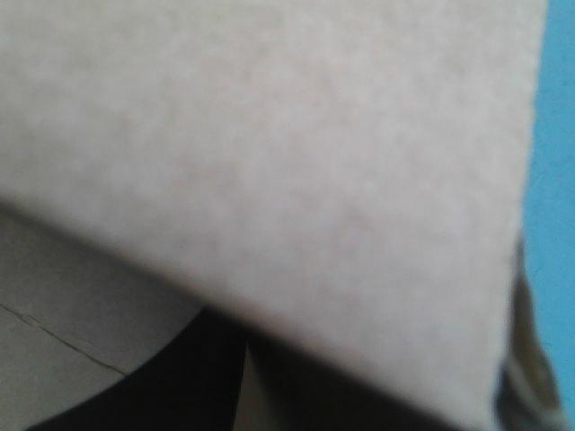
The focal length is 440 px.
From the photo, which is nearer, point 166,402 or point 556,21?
point 166,402

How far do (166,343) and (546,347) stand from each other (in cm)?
18.9

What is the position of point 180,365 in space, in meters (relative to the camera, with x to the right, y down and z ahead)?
(-0.019, 0.030, 0.079)

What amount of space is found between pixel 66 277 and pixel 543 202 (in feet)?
0.848

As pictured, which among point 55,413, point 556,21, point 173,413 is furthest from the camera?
point 556,21

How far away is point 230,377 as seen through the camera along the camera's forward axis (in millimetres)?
92

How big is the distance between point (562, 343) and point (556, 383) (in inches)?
0.78

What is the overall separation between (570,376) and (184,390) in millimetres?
221

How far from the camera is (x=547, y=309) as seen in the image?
0.229 m

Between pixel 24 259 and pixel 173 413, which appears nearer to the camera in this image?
pixel 173 413

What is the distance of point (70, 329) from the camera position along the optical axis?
0.226 metres

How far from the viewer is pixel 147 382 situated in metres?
0.074

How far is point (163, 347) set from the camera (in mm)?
221

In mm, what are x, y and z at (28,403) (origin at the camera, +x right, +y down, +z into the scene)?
(-125, 102, 217)

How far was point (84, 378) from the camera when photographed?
0.723 feet

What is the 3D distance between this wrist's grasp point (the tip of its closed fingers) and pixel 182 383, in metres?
0.051

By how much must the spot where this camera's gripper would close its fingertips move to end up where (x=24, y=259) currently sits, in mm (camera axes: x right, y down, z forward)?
(-139, 2, 114)

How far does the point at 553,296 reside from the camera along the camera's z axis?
9.07 inches

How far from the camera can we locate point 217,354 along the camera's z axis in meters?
0.086

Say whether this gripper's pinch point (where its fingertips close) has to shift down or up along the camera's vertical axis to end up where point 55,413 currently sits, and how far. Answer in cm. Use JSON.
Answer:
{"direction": "down", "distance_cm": 7.4}

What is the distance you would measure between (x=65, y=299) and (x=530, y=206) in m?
0.252

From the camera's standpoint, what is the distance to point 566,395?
21.7cm

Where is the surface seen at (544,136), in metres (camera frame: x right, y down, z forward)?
(0.148, -0.034, 0.257)

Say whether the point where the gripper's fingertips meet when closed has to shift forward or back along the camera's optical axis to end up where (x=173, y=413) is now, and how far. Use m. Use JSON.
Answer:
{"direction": "back", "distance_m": 0.060}

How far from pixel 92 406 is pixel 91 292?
0.183m

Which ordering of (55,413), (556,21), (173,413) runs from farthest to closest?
(556,21) > (55,413) > (173,413)

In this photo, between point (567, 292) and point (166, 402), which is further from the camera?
point (567, 292)
